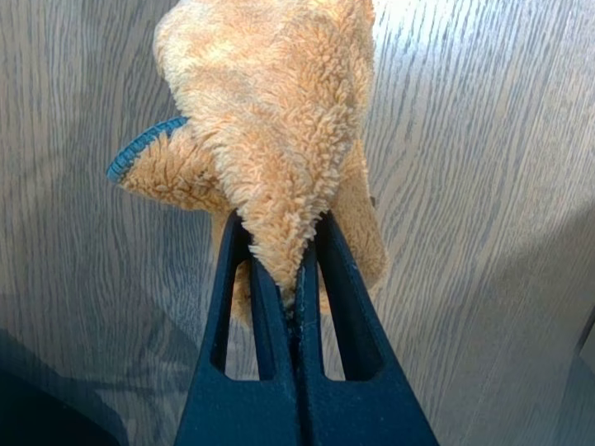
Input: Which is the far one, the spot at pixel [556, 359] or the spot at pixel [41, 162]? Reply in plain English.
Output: Of the spot at pixel [556, 359] and the spot at pixel [41, 162], the camera is farther from the spot at pixel [556, 359].
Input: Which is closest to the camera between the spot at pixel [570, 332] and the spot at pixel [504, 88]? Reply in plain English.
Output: In the comparison between the spot at pixel [570, 332] and the spot at pixel [504, 88], the closer to the camera is the spot at pixel [504, 88].
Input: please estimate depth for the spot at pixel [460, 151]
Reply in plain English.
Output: The spot at pixel [460, 151] sits 0.427 metres from the camera.
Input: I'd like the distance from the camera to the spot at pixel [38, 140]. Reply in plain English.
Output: The spot at pixel [38, 140] lies at roughly 0.406 metres from the camera.
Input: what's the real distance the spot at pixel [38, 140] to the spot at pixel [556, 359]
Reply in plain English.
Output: The vector from the spot at pixel [38, 140] to the spot at pixel [556, 359] has a length of 0.499 metres.
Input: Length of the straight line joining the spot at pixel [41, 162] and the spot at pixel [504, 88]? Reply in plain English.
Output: The 3D distance between the spot at pixel [41, 162] and the spot at pixel [504, 88] comes to 0.361 metres.
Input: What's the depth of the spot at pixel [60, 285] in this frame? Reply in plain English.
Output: Measured from the camera, the spot at pixel [60, 285] is 0.461 metres away.
